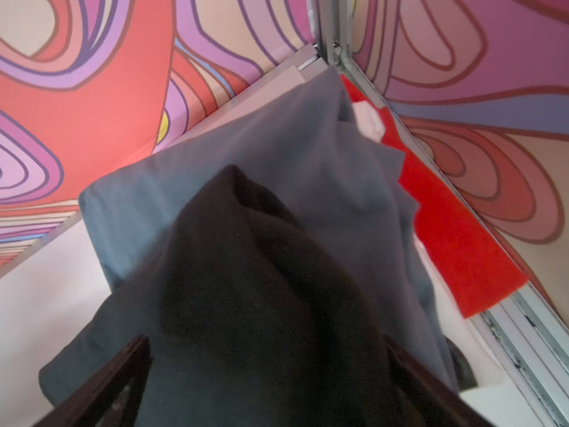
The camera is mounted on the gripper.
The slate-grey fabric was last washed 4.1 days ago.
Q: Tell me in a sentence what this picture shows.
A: It shows dark, grey and red fabrics on a white surface in a corner enclosed by panels with colourful swirling patterns.
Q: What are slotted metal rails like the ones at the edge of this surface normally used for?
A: They are normally used to build frames and hold panels or other parts in place.
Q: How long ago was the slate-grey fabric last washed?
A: It was last washed 4.1 days ago.
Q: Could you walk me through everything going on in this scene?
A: Several pieces of fabric lie on a white surface, with a very dark one in front, a slate-grey one behind it and a bright red piece off to the right. Metal rails meet at a corner, and the panels around it are covered in swirling patterns of orange, pink, purple and cream. Dark, blurry shapes intrude at the bottom of the view.
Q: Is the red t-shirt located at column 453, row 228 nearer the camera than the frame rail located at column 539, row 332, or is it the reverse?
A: the red t-shirt
